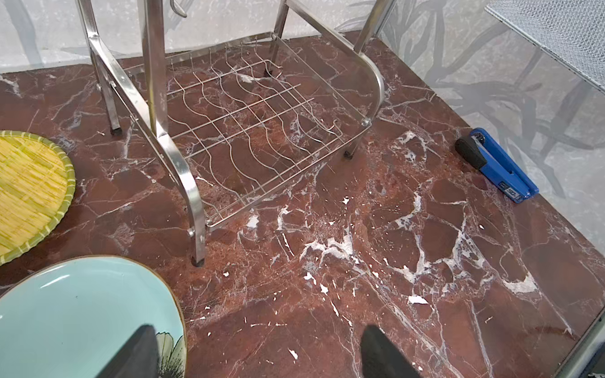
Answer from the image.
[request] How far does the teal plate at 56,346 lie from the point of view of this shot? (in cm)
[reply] 27.9 cm
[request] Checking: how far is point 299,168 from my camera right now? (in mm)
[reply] 501 mm
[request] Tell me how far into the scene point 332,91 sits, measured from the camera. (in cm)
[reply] 61.6 cm
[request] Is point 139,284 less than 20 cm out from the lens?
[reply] no
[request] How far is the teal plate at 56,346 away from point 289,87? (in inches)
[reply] 20.3 in
